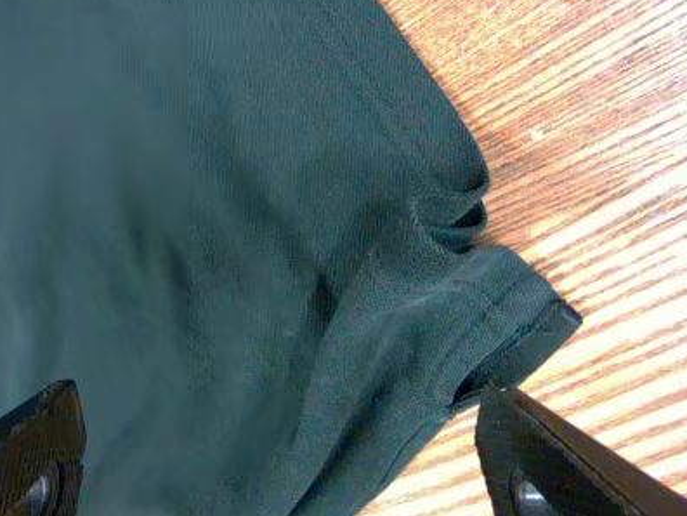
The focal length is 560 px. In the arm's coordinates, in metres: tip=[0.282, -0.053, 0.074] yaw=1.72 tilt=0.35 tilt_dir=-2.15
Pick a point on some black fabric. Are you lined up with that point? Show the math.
Black fabric: at (115, 176)
Where the gripper would land: (364, 266)
Error right in the picture ≈ -0.089 m
Error up in the picture ≈ 0.023 m
Picture right, in the arm's axes = (cos(yaw), sin(yaw)) = (cos(1.72), sin(1.72)) = (-0.149, 0.989)
Picture up, in the arm's axes = (-sin(yaw), cos(yaw)) = (-0.989, -0.149)
Move = error right * picture right + error up * picture up = -0.089 * (-0.149, 0.989) + 0.023 * (-0.989, -0.149) = (-0.009, -0.091) m
New position = tip + move = (0.282, -0.053) + (-0.009, -0.091) = (0.273, -0.144) m
Length of the move = sqrt((-0.009)^2 + (-0.091)^2) = 0.091 m
Lined up (within 0.02 m)? 0.091 >= 0.02, so no
